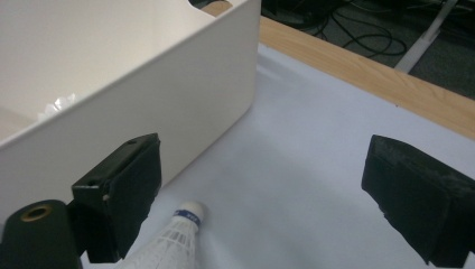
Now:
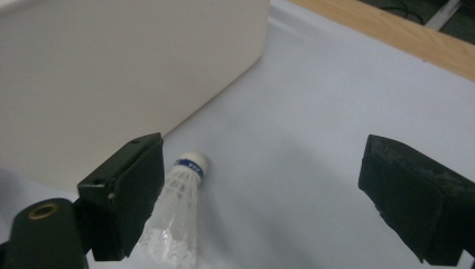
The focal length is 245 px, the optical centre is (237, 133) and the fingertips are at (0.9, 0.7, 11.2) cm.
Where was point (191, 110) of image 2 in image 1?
[187, 162]
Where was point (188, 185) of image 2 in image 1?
[187, 235]
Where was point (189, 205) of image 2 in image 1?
[188, 254]
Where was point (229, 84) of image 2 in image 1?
[223, 134]
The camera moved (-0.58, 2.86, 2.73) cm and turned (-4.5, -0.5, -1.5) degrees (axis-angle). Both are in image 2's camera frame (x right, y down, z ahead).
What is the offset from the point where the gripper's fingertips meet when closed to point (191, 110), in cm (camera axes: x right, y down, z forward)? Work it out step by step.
Match in image 1: (187, 162)
Lens distortion: small
Without the rotation = (187, 162) rotated by (4.5, 0.5, 1.5) degrees = (189, 141)
Shift in y = 141 - 110 = 31 px
Pixels from centre = 141 - 133 = 8 px
Depth = (focal length · move down - pixels from centre · move ahead) / shift = (245 · 2.86 - 8 · 2.73) / 31 = (700.7 - 21.84) / 31 = 678.86 / 31 = 21.9 cm
Right of the camera = (x - centre x) · depth / focal length = (191 - 237) · 21.9 / 245 = -4.1 cm
Down from the camera = (y - centre y) · depth / focal length = (110 - 133) · 21.9 / 245 = -2.1 cm
Offset = (right, down, depth) - fingertips = (-4.1, -2.1, 21.9) - (0.9, 0.7, 11.2) = (-5.0, -2.8, 10.7) cm
Is that point where the fingertips would close? no
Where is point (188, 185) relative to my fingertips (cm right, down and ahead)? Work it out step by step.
Match in image 1: (187, 235)
Lens distortion: small
Without the rotation = (187, 235) rotated by (4.5, 0.5, 1.5) degrees = (188, 212)
Shift in y = 212 - 185 = 27 px
Pixels from centre = 212 - 133 = 79 px
Depth = (focal length · move down - pixels from centre · move ahead) / shift = (245 · 2.86 - 79 · 2.73) / 27 = (700.7 - 215.67) / 27 = 485.03 / 27 = 18.0 cm
Right of the camera = (x - centre x) · depth / focal length = (188 - 237) · 18.0 / 245 = -3.6 cm
Down from the camera = (y - centre y) · depth / focal length = (185 - 133) · 18.0 / 245 = 3.8 cm
Offset = (right, down, depth) - fingertips = (-3.6, 3.8, 18.0) - (0.9, 0.7, 11.2) = (-4.5, 3.1, 6.8) cm
Is that point where the fingertips would close? no
